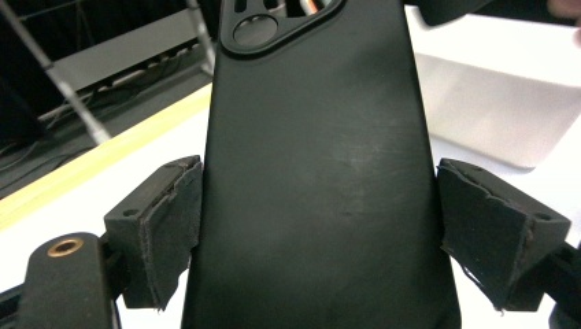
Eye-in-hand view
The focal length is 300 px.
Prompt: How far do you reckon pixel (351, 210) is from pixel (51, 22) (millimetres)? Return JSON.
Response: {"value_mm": 1915}

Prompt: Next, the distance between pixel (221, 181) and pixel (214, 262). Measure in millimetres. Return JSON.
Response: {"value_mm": 27}

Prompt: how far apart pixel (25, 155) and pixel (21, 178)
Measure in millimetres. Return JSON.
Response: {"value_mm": 199}

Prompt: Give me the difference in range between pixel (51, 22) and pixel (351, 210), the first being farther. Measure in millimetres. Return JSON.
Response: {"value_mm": 1335}

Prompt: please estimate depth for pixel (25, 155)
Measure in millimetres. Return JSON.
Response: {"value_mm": 1533}

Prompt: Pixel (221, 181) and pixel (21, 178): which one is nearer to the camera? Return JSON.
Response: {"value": "pixel (221, 181)"}

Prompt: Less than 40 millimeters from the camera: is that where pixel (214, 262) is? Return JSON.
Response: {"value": false}

